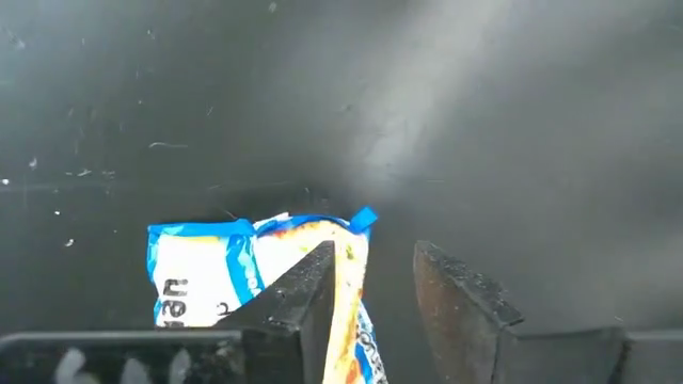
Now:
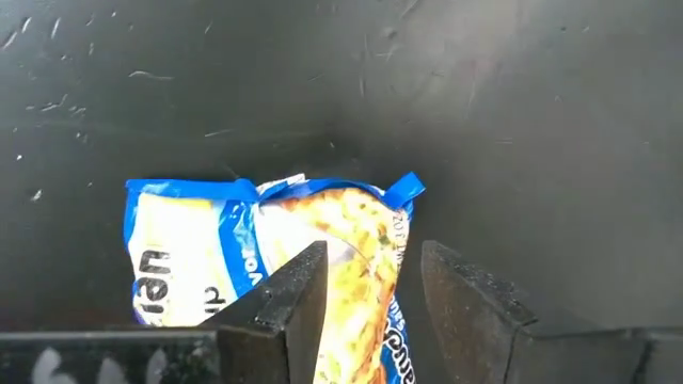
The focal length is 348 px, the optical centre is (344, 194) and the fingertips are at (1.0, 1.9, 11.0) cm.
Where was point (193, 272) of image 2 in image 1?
[207, 292]
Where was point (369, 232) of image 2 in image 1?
[339, 252]
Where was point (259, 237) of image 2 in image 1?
[258, 261]
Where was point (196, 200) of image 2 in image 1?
[206, 236]
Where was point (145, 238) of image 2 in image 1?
[166, 269]
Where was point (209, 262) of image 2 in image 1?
[219, 283]
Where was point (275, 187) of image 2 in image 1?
[267, 223]
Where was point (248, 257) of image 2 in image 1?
[250, 277]
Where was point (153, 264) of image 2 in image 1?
[173, 289]
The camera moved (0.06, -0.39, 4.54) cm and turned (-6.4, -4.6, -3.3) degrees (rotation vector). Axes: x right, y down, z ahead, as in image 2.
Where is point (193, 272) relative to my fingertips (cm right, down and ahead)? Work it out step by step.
Same point in image 1: (207, 292)
Lens distortion: small
Corrected for the turn = (207, 292) rotated by (6.4, 4.6, 3.3) degrees = (237, 242)
Shift in x = 237 - 193 = 44 px
Pixels from centre = 237 - 344 = -107 px
Depth = (focal length * move right - pixels from centre * move ahead) / shift = (348 * 0.06 - (-107) * 4.54) / 44 = (20.88 - (-485.78)) / 44 = 506.66 / 44 = 11.5 cm
Right of the camera = (x - centre x) * depth / focal length = (193 - 344) * 11.5 / 348 = -5.0 cm
Down from the camera = (y - centre y) * depth / focal length = (272 - 194) * 11.5 / 348 = 2.6 cm
From the fingertips = (right, down, depth) - fingertips = (-5.0, 2.6, 11.5) - (1.0, 1.9, 11.0) = (-6.0, 0.7, 0.5) cm
Between the fingers? no
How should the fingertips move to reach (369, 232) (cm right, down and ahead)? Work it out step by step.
Same point in image 1: (339, 252)
Lens distortion: small
Corrected for the turn = (339, 252) rotated by (6.4, 4.6, 3.3) degrees = (365, 213)
Shift in y = 213 - 232 = -19 px
Pixels from centre = 213 - 194 = 19 px
Depth = (focal length * move down - pixels from centre * move ahead) / shift = (348 * (-0.39) - 19 * 4.54) / (-19) = (-135.72 - 86.26) / (-19) = -221.98 / (-19) = 11.7 cm
Right of the camera = (x - centre x) * depth / focal length = (369 - 344) * 11.7 / 348 = 0.8 cm
Down from the camera = (y - centre y) * depth / focal length = (232 - 194) * 11.7 / 348 = 1.3 cm
From the fingertips = (right, down, depth) - fingertips = (0.8, 1.3, 11.7) - (1.0, 1.9, 11.0) = (-0.2, -0.6, 0.7) cm
Between the fingers? maybe
